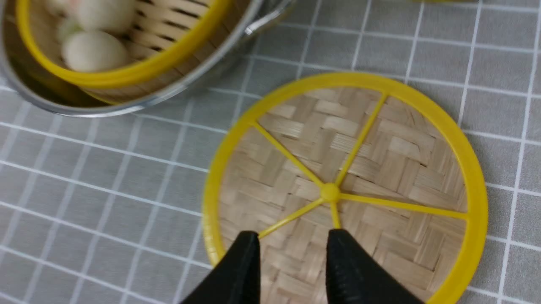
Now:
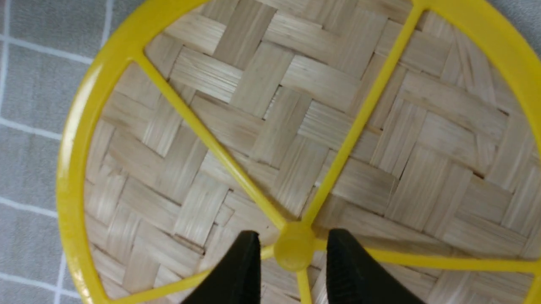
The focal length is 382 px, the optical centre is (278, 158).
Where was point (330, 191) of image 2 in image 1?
[347, 171]
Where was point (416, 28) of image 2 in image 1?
[384, 103]
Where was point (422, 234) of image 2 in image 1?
[396, 193]
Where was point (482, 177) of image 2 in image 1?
[425, 166]
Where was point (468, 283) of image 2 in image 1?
[427, 222]
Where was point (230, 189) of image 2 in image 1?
[297, 175]
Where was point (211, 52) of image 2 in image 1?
[289, 117]
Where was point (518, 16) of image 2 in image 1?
[438, 99]
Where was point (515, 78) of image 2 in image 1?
[435, 121]
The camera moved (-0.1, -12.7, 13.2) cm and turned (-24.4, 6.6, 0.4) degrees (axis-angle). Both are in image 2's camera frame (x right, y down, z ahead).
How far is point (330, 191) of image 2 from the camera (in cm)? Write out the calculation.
Match in image 1: (347, 171)
Lens distortion: small
Without the rotation = (347, 171) rotated by (24.4, -6.6, -0.4) degrees = (305, 1)
Parallax in y = 1 − 191 = -190 px
Pixels from centre = 1 − 158 = -157 px
Depth = (focal length × move down − pixels from centre × move ahead) ÷ parallax = (382 × (-12.7) − (-157) × 13.2) ÷ (-190) = (-4851.4 − (-2072.4)) ÷ (-190) = -2779 ÷ (-190) = 14.6 cm
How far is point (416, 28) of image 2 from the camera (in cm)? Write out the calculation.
Match in image 1: (384, 103)
Lens distortion: small
Without the rotation = (384, 103) rotated by (24.4, -6.6, -0.4) degrees = (350, -83)
Parallax in y = -83 − 28 = -111 px
Pixels from centre = -83 − 158 = -241 px
Depth = (focal length × move down − pixels from centre × move ahead) ÷ parallax = (382 × (-12.7) − (-241) × 13.2) ÷ (-111) = (-4851.4 − (-3181.2)) ÷ (-111) = -1670.2 ÷ (-111) = 15.0 cm
